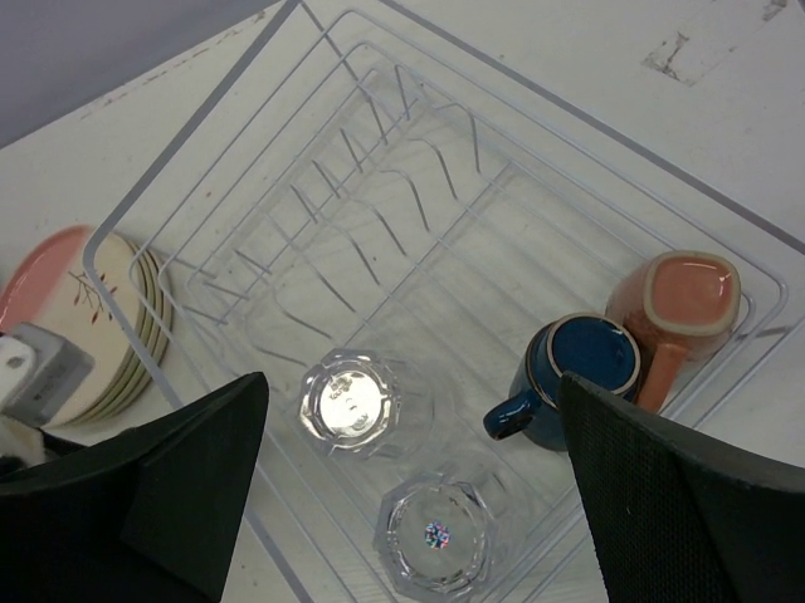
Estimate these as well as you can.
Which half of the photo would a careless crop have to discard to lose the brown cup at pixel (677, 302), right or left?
right

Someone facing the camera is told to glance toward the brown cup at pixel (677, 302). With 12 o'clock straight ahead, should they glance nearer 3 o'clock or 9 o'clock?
9 o'clock

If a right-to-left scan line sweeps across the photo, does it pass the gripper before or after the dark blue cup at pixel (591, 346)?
after

